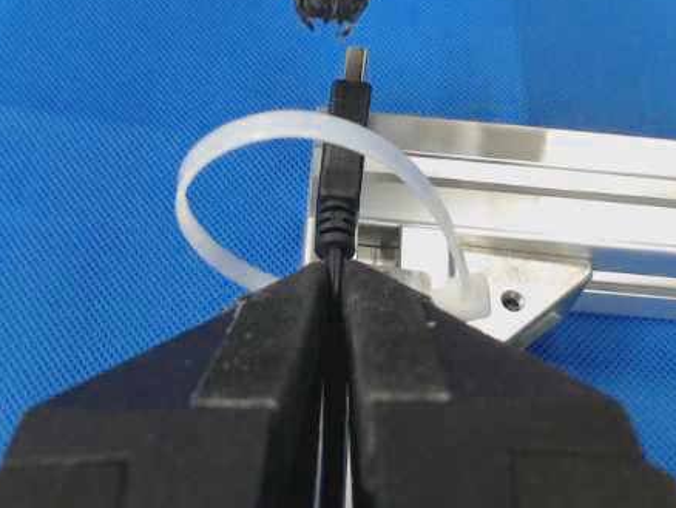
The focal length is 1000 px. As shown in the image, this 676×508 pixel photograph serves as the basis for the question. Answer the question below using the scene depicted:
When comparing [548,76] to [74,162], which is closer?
[74,162]

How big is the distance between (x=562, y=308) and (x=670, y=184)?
0.034m

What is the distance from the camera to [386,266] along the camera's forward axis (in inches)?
7.34

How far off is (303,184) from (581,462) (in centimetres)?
15.9

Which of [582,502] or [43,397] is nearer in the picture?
[582,502]

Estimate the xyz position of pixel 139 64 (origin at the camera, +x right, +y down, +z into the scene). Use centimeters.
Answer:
(-5.0, -4.8, 25.2)

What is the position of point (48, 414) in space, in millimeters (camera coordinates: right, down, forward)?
(-26, 15, 92)

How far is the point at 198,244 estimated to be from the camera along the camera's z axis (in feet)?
0.528

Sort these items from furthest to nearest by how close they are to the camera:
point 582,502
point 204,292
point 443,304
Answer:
point 204,292 → point 443,304 → point 582,502

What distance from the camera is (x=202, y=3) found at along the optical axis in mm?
264

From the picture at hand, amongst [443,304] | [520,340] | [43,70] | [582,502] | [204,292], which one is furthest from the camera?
[43,70]

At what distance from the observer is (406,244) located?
7.54 inches

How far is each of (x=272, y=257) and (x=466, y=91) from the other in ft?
0.229

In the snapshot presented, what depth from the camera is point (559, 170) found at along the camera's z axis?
0.672ft

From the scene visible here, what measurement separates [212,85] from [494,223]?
0.089 metres

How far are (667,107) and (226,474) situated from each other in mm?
206

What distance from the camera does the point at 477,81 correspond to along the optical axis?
10.09 inches

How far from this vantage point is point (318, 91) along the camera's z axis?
0.822 feet

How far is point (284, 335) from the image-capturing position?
0.117 metres

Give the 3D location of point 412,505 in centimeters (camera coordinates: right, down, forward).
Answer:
(0.6, 2.0, 8.0)

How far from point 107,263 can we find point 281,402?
0.130 meters

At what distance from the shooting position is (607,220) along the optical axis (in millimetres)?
199

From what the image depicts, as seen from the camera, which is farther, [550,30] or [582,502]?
[550,30]
